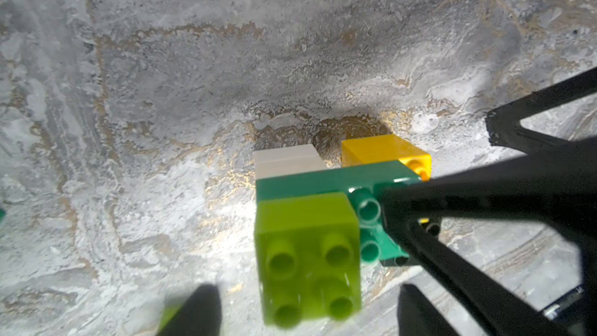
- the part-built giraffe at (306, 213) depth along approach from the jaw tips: 1 cm
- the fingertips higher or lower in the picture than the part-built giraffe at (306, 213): lower
